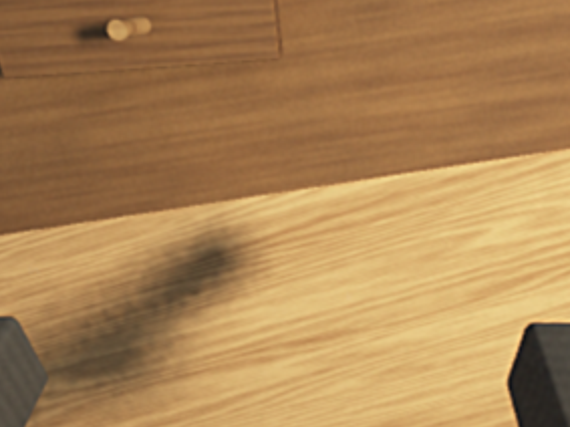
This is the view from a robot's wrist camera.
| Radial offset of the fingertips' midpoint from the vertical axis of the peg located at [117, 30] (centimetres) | 6.1 |
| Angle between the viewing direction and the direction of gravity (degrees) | 21 |
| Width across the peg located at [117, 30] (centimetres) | 0.4 |
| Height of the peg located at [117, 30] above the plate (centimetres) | 2.0 |
